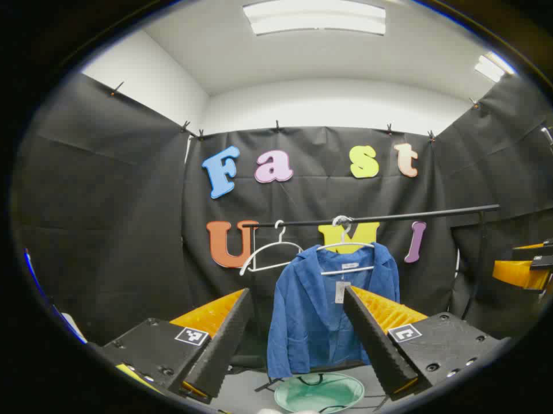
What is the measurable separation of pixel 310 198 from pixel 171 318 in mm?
1110

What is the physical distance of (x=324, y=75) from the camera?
1437mm

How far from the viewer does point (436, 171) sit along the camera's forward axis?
79.1cm

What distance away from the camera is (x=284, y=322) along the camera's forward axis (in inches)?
16.73

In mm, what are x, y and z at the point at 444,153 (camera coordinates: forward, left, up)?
(709, -985, 381)

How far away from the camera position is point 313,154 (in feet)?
3.31

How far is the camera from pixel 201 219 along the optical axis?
99.6 cm

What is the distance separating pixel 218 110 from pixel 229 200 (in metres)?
1.27

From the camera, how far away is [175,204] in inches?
37.28

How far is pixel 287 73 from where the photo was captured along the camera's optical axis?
1.45 metres

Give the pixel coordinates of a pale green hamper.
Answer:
(318,393)

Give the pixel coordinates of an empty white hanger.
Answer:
[270, 253]

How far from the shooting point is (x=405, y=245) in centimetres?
81.3

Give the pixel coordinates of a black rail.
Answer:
(390, 217)

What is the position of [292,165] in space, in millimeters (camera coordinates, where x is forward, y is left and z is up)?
(1001, -85, 265)

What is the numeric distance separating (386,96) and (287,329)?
1983 mm

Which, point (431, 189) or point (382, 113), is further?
point (382, 113)

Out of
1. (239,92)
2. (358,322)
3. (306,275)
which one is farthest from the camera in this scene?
(239,92)

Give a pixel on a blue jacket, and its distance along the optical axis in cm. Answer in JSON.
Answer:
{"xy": [310, 310], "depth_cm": 43.2}

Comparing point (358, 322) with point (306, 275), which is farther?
point (306, 275)

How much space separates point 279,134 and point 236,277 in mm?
974
